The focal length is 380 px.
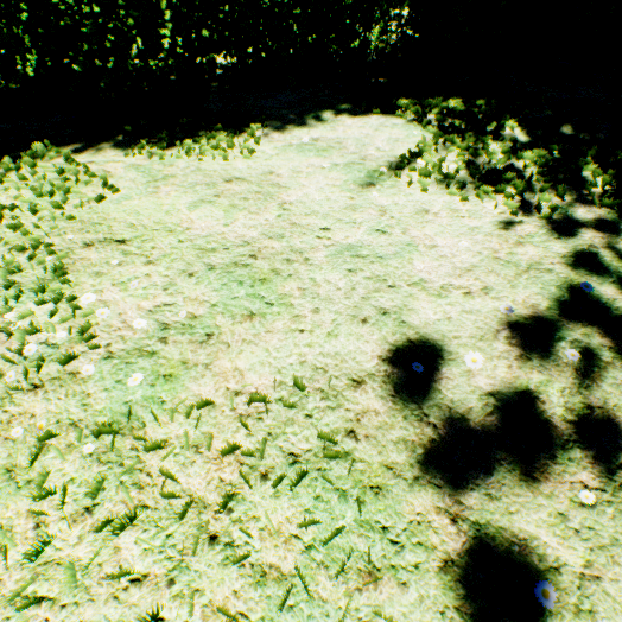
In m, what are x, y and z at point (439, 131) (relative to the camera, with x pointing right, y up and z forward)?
(1.57, 2.20, 4.51)

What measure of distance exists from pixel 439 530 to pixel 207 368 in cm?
141

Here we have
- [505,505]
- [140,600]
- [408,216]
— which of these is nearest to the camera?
[140,600]

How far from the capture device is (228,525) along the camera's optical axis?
1683 millimetres

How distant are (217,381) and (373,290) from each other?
1.16 meters

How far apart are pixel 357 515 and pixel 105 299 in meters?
2.03

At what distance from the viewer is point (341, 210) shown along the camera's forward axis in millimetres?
3255

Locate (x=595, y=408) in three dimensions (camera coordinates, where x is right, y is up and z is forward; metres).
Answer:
(1.45, -0.50, 1.95)

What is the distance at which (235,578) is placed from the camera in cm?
156

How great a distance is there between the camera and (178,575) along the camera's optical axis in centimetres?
157

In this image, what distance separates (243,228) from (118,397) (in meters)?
1.59

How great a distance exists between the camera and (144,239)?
9.80ft

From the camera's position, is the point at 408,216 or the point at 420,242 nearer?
the point at 420,242

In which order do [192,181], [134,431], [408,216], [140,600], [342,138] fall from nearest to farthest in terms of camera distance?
1. [140,600]
2. [134,431]
3. [408,216]
4. [192,181]
5. [342,138]

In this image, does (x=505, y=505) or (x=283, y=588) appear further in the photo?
(x=505, y=505)

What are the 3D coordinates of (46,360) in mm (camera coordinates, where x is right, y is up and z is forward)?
(-1540, -281, 2251)

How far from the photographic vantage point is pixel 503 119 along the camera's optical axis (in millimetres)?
4669

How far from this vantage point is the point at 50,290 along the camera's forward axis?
100 inches

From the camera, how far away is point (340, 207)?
10.8ft

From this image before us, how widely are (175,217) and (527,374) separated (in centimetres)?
283

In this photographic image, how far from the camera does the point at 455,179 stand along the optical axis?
3.63 meters

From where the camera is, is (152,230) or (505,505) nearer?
(505,505)

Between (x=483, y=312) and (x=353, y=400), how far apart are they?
105cm
